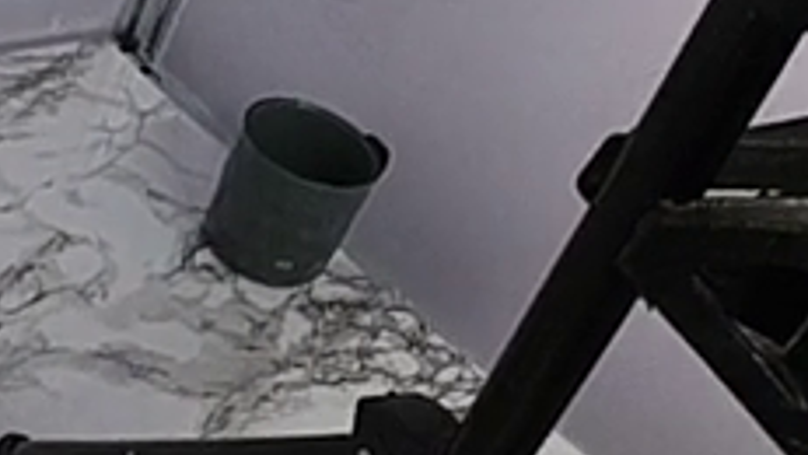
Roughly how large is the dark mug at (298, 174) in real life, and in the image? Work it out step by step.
Actual span ~ 12.1 cm
Edges: (246, 278), (331, 109)
Span in the image = sqrt((331 - 246)**2 + (278 - 109)**2) = 189 px
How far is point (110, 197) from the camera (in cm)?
70.5
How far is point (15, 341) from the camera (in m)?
0.56
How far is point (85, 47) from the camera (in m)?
0.84
